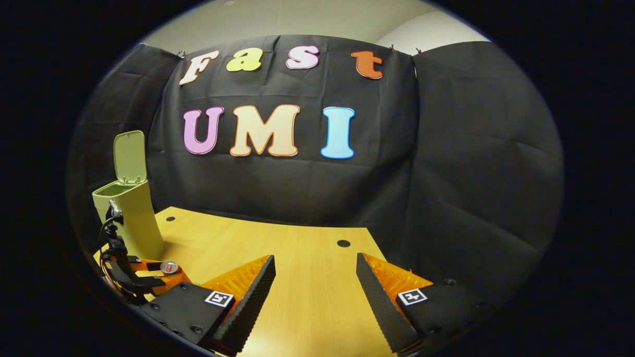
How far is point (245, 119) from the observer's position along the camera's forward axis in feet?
2.655

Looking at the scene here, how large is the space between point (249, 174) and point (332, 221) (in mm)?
533

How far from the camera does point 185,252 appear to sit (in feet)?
1.346

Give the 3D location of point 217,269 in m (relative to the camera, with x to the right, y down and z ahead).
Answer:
(-0.307, 0.307, 0.382)

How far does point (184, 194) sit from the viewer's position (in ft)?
2.701

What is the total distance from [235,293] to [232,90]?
1.083 meters

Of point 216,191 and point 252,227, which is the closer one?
point 252,227

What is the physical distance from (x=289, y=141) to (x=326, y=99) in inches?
12.78

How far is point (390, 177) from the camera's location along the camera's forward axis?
3.021 ft

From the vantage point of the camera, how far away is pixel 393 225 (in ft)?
3.102

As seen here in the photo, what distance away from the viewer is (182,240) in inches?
18.50

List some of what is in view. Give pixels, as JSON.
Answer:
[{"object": "can", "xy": [168, 267]}, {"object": "bin", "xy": [129, 215]}]

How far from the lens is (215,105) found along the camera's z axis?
2.583 ft

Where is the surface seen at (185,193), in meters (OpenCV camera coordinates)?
(-0.813, 0.081, 0.821)

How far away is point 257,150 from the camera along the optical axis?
2.711 feet

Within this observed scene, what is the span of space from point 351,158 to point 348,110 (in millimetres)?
298

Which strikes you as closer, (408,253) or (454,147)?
(454,147)

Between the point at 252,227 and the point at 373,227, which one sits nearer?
the point at 252,227
